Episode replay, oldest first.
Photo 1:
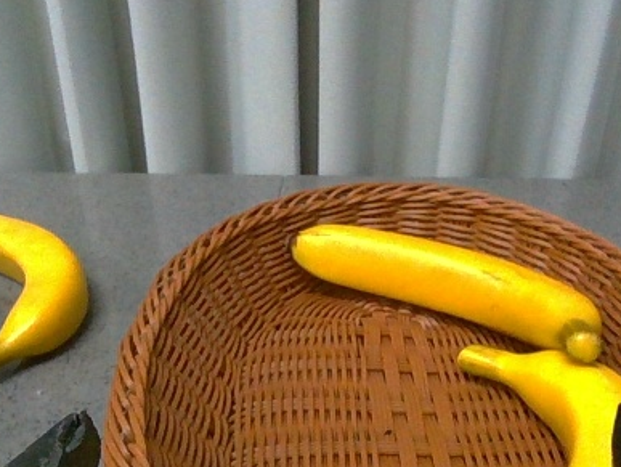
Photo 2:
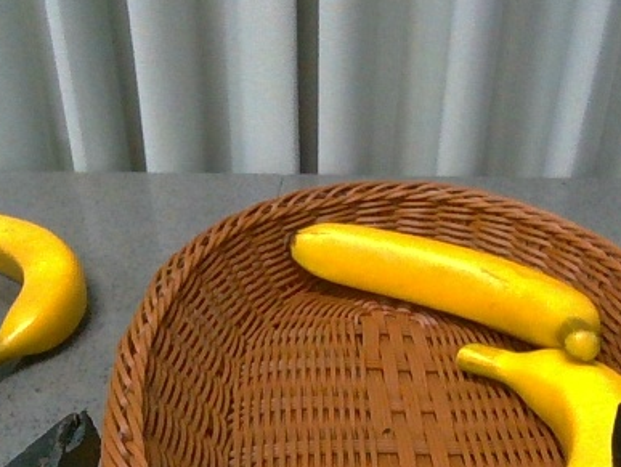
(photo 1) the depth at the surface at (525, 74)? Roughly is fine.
About 630 mm.

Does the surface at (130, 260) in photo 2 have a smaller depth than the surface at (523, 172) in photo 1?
Yes.

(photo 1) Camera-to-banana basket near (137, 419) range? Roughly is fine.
About 230 mm.

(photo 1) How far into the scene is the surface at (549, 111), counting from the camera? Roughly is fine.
About 638 mm.

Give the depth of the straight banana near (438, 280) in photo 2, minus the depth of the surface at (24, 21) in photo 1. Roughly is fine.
-264 mm.

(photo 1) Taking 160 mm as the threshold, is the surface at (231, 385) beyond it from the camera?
Yes.

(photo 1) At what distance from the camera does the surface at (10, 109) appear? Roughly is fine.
About 660 mm.

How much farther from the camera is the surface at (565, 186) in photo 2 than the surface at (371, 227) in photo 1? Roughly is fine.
200 mm.

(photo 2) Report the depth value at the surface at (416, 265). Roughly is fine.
About 377 mm.

